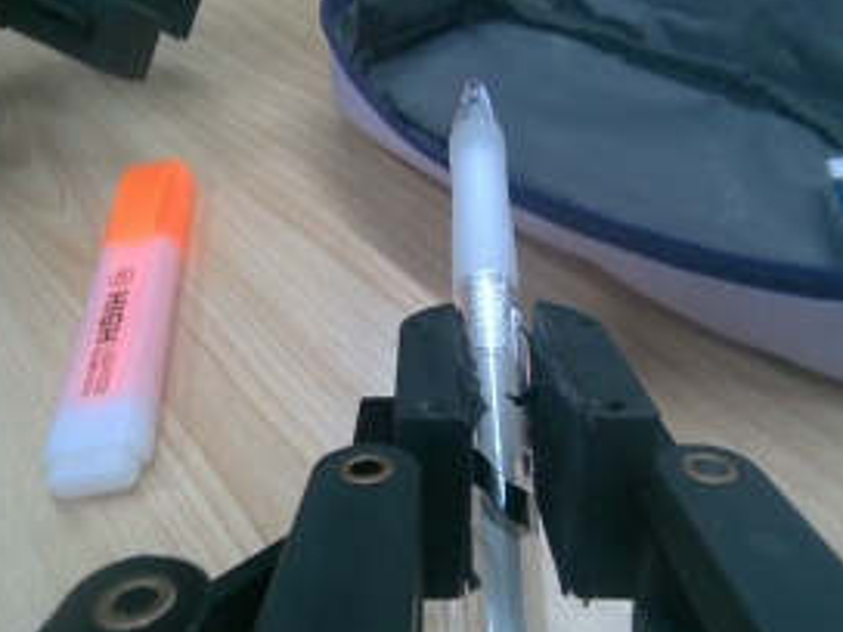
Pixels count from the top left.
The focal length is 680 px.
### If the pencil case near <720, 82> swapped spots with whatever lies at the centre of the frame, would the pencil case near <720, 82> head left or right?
Left.

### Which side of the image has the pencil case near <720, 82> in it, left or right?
Right.

